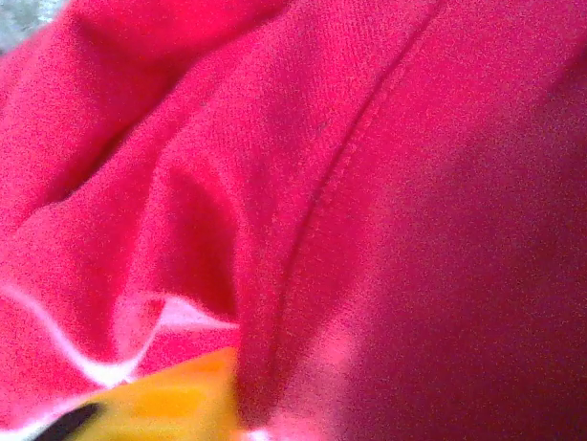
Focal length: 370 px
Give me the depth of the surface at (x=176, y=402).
3 in

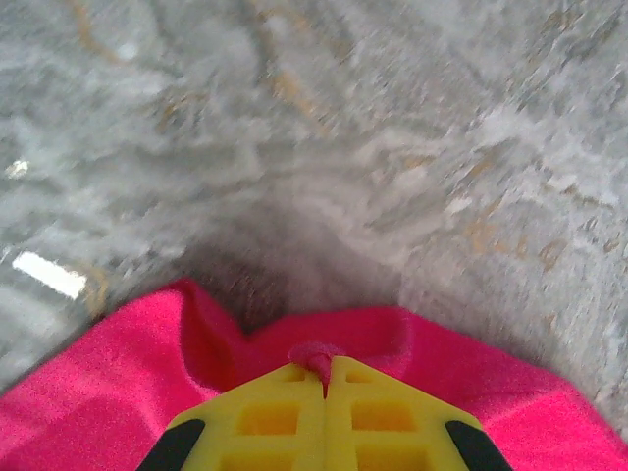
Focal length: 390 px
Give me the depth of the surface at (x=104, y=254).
5 in

